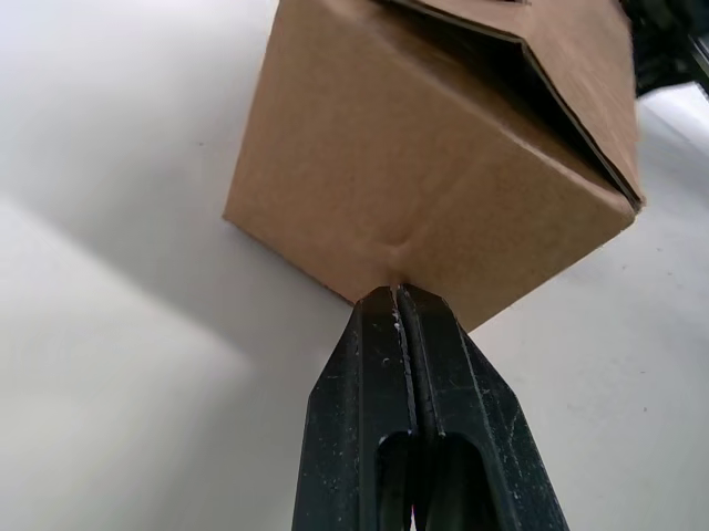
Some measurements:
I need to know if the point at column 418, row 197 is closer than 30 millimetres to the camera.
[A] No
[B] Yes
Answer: [A]
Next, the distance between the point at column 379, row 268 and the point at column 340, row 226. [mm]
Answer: 13 millimetres
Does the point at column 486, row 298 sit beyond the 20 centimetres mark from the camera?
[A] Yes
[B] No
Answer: [B]
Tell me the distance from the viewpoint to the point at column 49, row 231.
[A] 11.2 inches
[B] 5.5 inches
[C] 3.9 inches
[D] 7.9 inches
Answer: [C]
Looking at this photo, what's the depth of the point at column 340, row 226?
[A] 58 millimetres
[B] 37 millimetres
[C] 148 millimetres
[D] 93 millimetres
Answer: [D]
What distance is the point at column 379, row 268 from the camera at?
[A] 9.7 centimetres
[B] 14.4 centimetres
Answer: [A]
